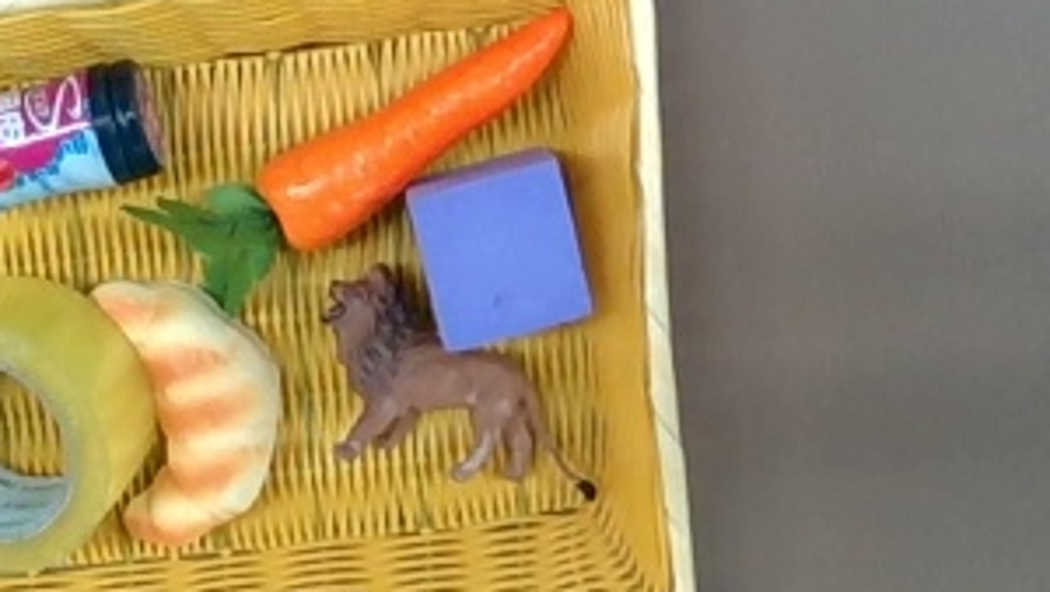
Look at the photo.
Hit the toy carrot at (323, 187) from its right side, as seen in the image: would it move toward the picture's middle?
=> no
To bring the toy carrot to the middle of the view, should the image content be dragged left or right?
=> right
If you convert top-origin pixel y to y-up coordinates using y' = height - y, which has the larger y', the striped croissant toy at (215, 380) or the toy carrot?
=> the toy carrot
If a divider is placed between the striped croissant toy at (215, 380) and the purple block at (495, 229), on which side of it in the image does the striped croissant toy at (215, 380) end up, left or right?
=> left
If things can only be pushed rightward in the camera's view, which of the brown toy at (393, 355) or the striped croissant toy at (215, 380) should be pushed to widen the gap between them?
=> the brown toy
